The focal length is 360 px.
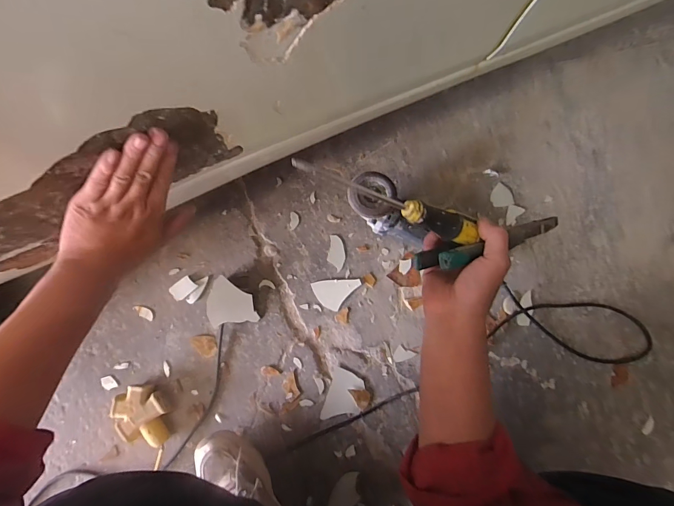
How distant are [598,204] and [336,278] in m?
0.572

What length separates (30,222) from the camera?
1.215ft

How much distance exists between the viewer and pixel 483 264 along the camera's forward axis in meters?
0.354

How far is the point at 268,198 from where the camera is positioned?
773 mm

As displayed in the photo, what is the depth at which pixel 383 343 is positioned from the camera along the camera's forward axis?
704 millimetres

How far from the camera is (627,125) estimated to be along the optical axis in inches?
32.31

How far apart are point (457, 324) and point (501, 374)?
420 millimetres

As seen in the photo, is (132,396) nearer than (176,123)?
No

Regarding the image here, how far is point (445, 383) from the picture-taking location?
35.8cm

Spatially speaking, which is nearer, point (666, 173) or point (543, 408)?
point (543, 408)

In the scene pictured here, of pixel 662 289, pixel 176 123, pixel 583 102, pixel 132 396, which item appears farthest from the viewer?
pixel 583 102

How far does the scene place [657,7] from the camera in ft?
2.784

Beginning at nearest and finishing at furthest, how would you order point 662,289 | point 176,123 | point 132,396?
point 176,123 < point 132,396 < point 662,289

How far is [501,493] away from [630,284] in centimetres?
62.0

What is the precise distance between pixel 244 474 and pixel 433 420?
0.391m

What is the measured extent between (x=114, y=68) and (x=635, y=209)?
108.1cm

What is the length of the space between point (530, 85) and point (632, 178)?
30.0cm

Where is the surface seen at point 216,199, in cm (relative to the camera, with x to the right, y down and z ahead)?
(-25.9, -11.4, 77.8)

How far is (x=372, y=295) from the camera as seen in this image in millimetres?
724

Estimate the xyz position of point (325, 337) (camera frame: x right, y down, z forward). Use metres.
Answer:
(-0.022, 0.164, 0.709)

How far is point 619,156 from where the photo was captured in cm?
78.9

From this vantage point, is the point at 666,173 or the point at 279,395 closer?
the point at 279,395

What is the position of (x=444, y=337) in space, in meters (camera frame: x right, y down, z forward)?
(0.107, 0.084, 0.362)
